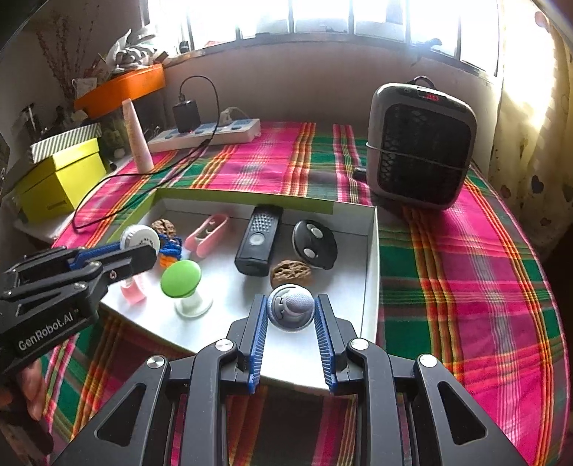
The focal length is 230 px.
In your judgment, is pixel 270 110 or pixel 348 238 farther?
pixel 270 110

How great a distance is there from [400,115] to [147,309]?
0.289 m

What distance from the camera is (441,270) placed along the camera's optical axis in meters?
0.174

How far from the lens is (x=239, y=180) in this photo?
29.4 centimetres

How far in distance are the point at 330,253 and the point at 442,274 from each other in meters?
0.109

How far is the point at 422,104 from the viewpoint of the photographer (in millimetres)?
161

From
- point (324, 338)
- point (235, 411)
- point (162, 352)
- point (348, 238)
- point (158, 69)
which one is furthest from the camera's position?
point (158, 69)

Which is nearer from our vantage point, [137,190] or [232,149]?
[137,190]

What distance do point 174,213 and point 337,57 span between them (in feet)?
1.590

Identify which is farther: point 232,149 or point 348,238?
point 232,149

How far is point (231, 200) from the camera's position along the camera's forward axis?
22.0 centimetres

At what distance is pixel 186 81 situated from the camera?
1.610 ft

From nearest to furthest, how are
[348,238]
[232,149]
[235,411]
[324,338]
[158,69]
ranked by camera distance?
[324,338], [235,411], [348,238], [232,149], [158,69]

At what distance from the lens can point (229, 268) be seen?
0.190 meters

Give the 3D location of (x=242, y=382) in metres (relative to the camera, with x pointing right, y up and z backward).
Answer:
(-0.015, -0.049, -0.063)

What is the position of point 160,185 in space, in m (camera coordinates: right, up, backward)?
(-0.195, 0.075, -0.311)

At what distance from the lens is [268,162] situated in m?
0.330

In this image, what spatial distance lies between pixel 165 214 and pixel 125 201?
0.381 ft

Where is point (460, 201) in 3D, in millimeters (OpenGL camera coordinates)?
(240, 46, -247)

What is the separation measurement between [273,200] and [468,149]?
0.206 metres

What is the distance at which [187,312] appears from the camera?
0.520 ft

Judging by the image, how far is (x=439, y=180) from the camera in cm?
19.5
